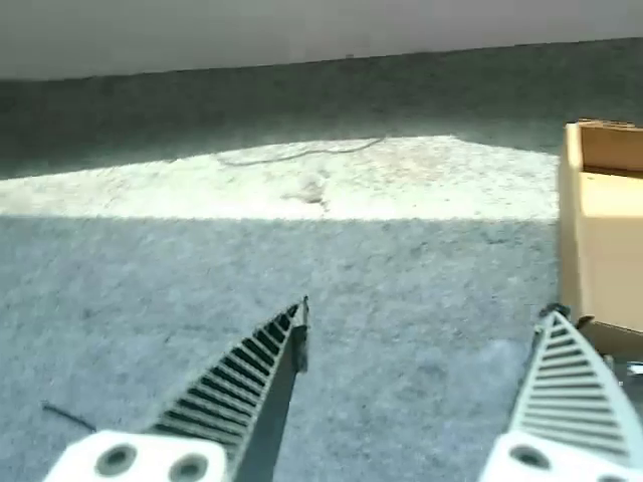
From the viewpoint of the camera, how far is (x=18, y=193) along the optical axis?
40.8 centimetres

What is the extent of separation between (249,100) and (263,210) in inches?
5.10

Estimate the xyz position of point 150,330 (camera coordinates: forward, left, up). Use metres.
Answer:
(0.319, 0.120, -0.064)

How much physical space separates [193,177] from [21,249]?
0.151m

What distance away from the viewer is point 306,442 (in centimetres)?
26.7

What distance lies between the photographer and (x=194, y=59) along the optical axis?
1.529 feet

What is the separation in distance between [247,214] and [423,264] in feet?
0.467

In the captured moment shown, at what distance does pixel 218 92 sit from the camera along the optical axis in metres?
0.440

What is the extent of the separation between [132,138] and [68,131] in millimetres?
72

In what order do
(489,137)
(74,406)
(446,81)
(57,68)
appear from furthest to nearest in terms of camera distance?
(57,68)
(446,81)
(489,137)
(74,406)

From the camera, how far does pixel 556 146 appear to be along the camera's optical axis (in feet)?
1.155

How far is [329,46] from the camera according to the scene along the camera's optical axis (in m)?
0.445

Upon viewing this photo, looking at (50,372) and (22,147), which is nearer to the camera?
(50,372)

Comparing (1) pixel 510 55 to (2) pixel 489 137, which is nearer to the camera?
(2) pixel 489 137

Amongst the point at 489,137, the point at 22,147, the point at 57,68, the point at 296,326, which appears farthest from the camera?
the point at 57,68

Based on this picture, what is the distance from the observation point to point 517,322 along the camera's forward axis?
286 millimetres

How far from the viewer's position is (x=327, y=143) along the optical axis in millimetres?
387

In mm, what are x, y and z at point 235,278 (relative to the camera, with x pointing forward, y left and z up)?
(331, 63, -28)

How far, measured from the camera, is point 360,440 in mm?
264

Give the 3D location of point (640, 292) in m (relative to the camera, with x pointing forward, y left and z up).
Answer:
(0.283, -0.199, -0.033)

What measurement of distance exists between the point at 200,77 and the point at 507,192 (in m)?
0.312

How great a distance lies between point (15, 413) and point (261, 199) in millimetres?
225

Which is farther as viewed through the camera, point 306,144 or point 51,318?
point 306,144
